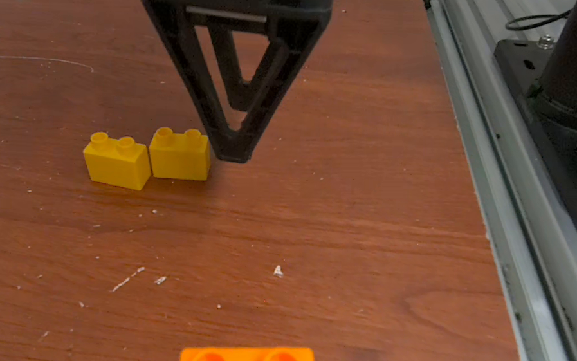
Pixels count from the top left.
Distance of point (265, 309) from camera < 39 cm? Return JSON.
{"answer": true}
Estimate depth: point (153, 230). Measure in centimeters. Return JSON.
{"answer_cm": 21.4}
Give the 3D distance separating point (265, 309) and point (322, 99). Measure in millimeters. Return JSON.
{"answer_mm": 177}
